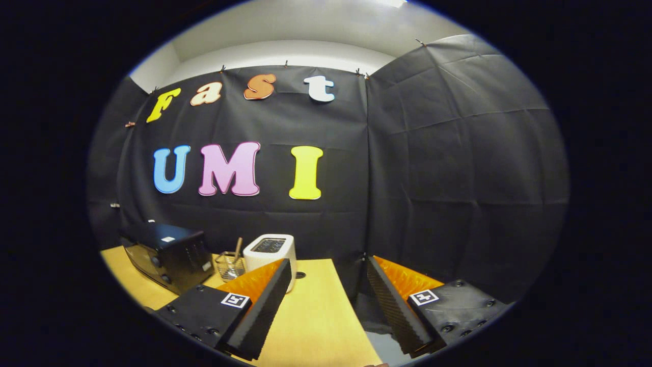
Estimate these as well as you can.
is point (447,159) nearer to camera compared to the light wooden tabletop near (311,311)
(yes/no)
No
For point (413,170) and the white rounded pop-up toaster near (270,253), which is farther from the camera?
Point (413,170)
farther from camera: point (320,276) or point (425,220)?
Point (425,220)
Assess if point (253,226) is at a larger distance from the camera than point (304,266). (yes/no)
Yes
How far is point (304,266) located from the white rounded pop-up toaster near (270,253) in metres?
0.229 m
